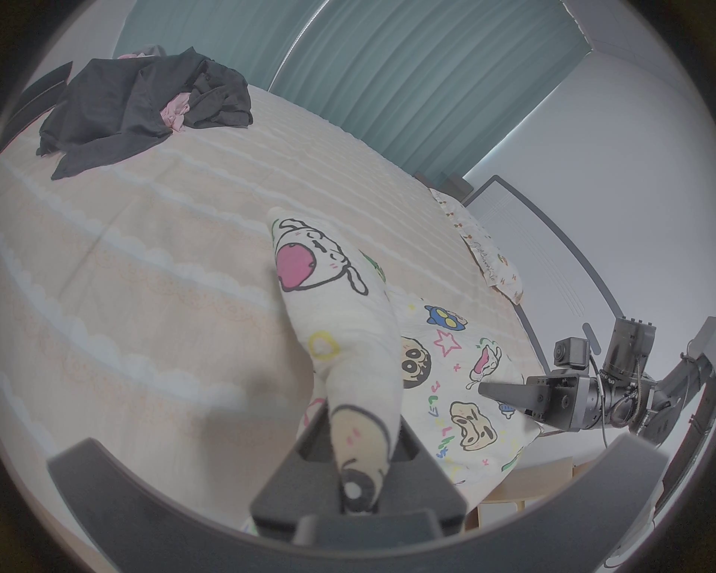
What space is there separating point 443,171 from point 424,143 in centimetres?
33.4

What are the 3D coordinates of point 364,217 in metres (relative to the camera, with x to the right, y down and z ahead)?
(0.015, -0.123, 0.333)

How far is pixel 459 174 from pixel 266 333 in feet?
6.467

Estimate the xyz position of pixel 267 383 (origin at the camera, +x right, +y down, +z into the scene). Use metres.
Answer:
(-0.058, 0.062, 0.111)

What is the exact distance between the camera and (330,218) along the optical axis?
266mm

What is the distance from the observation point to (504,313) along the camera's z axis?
60.0 cm

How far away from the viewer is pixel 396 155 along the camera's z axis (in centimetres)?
132.6

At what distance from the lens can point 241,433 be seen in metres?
0.085

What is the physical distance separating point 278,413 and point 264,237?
156mm

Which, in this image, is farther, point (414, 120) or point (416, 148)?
point (416, 148)

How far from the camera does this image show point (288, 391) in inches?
4.55

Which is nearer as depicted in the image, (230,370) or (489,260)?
(230,370)

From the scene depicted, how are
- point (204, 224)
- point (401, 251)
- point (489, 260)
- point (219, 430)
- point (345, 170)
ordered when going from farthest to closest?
point (489, 260) > point (345, 170) > point (401, 251) > point (204, 224) > point (219, 430)

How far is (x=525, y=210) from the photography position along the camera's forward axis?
91.4cm

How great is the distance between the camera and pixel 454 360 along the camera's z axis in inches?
6.70

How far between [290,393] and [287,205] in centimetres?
21.5

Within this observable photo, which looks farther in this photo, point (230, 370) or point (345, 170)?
point (345, 170)

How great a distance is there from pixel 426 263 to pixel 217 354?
0.369 metres

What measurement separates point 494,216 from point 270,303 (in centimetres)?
146.8

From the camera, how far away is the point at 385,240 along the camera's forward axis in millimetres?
327

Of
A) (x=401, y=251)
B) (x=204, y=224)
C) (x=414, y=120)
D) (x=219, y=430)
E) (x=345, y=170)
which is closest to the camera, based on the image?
(x=219, y=430)

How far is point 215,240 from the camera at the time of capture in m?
0.145

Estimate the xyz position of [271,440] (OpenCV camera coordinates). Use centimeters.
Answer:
(-5.1, 9.2, 9.1)
